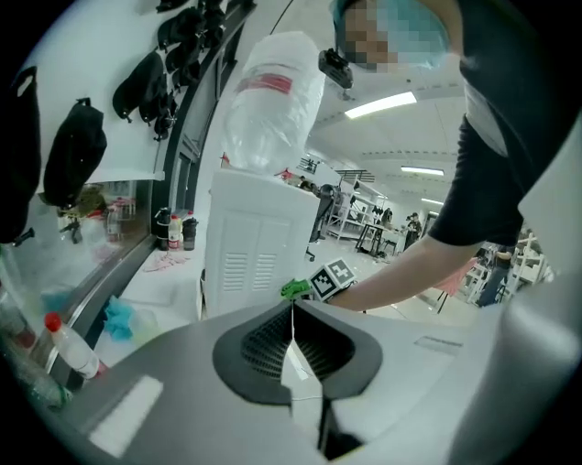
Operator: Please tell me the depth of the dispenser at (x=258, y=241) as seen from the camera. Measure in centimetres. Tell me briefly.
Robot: Close to 32.7 centimeters.
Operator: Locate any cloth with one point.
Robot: (x=294, y=289)
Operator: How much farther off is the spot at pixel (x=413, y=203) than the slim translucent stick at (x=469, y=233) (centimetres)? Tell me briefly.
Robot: The camera can't see the slim translucent stick from here.
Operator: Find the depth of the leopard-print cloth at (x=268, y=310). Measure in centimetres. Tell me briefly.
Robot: I don't see any leopard-print cloth in this image.
